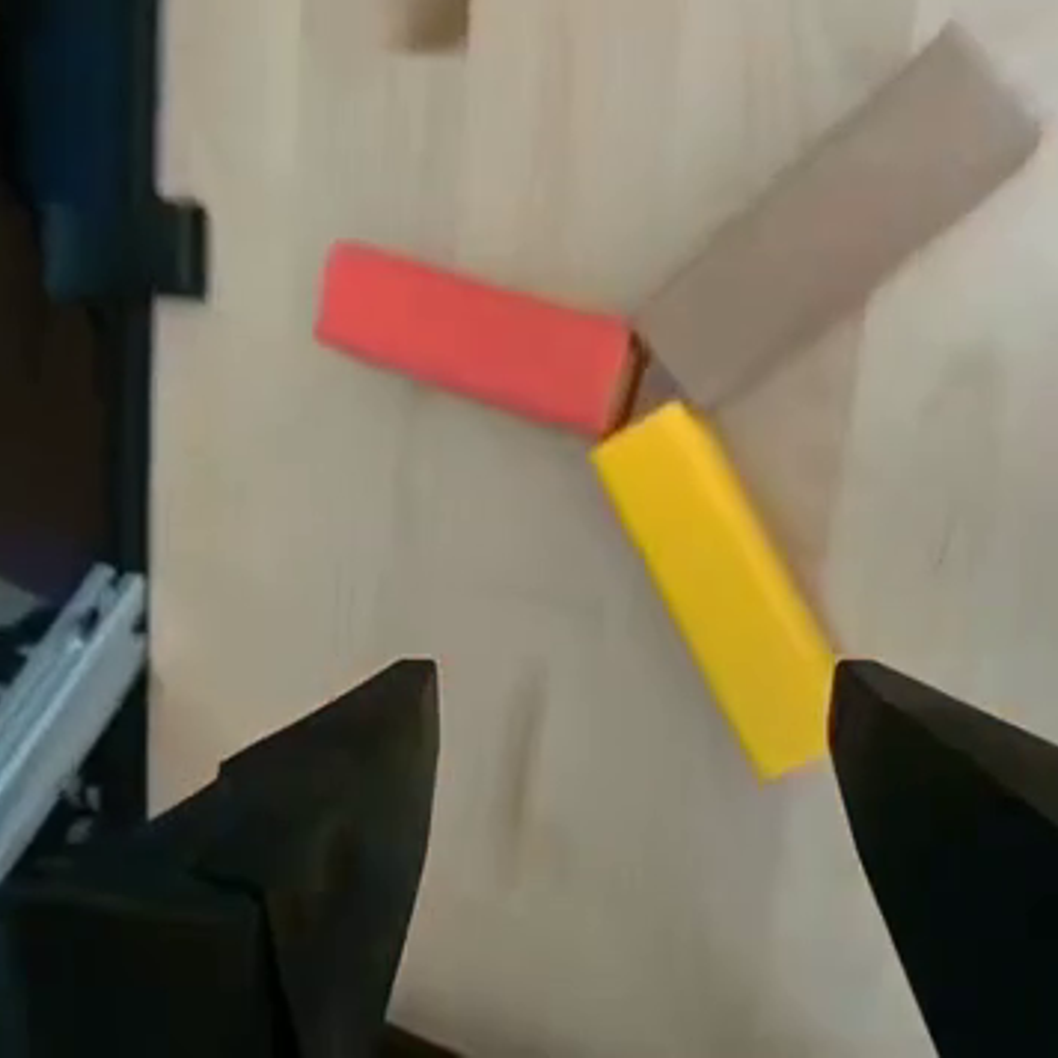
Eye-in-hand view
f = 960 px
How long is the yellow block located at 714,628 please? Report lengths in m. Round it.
0.07 m
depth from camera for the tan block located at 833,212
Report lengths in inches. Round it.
7 in
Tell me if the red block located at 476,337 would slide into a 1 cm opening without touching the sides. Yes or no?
no
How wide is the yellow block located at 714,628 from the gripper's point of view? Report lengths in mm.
24 mm
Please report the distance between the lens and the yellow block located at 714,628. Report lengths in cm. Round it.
19 cm
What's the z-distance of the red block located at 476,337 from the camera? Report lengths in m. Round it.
0.20 m
